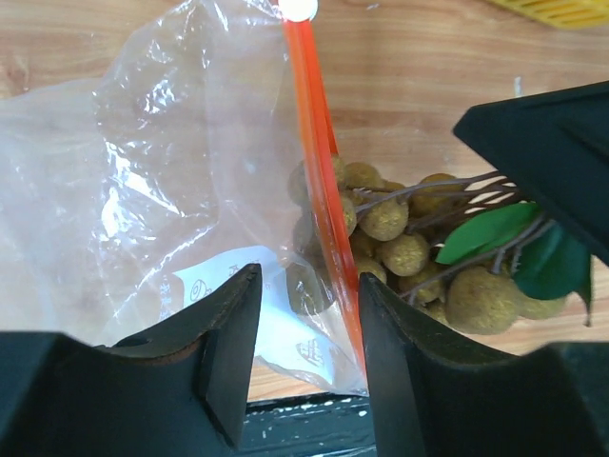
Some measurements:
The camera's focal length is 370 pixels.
> how far ahead along the gripper direction is the yellow basket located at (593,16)
Roughly is fine.
About 23 cm.
> Would a 20 cm advance of the TCP along its approach vector fall short of the bag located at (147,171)?
No.
> Is the bag left or right of the gripper, and by how much? Roughly is fine.
Left by 13 cm.
> lateral offset of the yellow basket from the gripper fingers? Roughly is fine.
Right by 21 cm.
